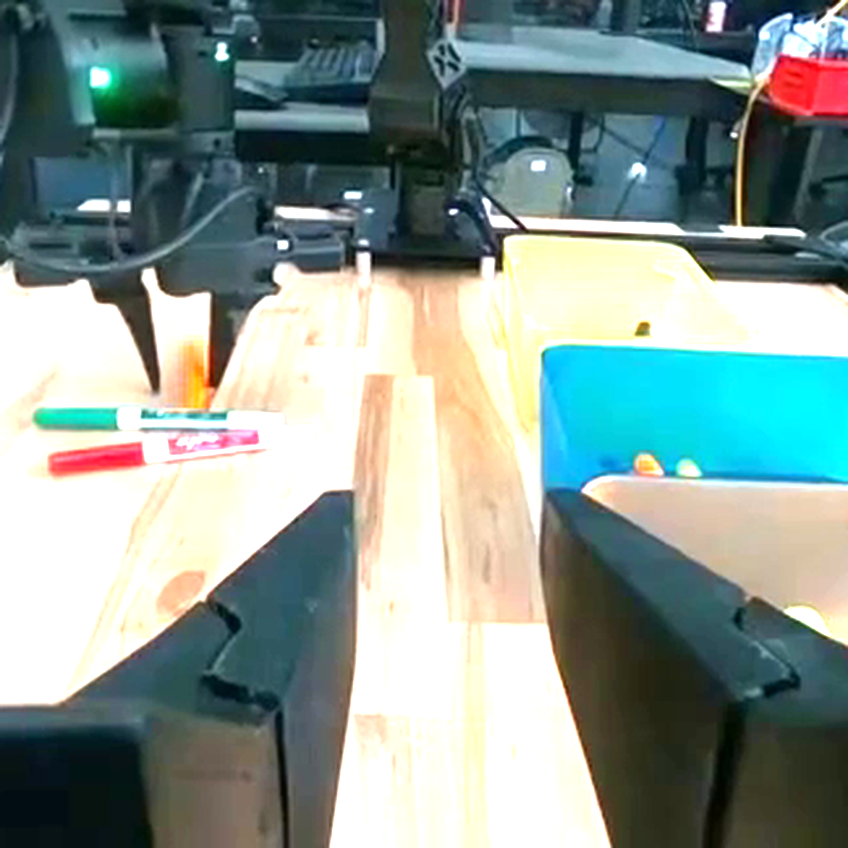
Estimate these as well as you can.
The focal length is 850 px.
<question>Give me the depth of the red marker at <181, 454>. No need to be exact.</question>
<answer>45 cm.</answer>
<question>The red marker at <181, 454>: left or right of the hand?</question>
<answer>Left.</answer>
